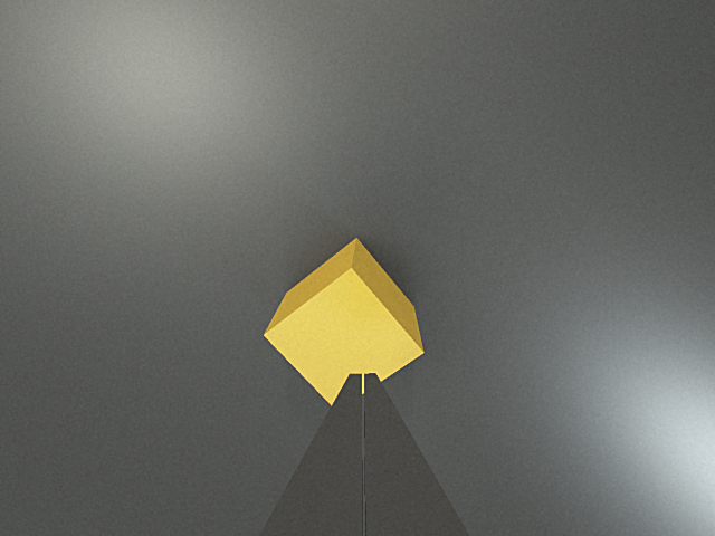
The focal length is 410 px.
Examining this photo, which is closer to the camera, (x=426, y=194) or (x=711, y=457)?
(x=426, y=194)

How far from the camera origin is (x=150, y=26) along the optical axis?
15.8 cm

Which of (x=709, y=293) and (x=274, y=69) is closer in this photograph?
(x=274, y=69)

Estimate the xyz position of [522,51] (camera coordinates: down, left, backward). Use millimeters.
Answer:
(-81, -62, -155)

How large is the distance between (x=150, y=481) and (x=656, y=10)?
318mm

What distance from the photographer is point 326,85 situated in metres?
0.162

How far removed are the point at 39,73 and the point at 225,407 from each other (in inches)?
6.57

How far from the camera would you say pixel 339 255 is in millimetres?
176

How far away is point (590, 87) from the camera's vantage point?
0.158 metres

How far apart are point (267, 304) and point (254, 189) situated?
0.053 m

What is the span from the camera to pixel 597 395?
0.658 ft

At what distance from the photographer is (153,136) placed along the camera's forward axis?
0.560ft

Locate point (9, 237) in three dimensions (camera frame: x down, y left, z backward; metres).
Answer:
(-0.014, 0.158, -0.187)

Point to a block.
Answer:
(345, 323)

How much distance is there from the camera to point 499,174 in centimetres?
17.0

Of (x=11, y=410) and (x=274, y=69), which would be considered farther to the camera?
(x=11, y=410)

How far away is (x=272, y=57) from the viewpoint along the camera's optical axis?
0.159 meters

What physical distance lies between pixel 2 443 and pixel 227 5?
0.252 meters
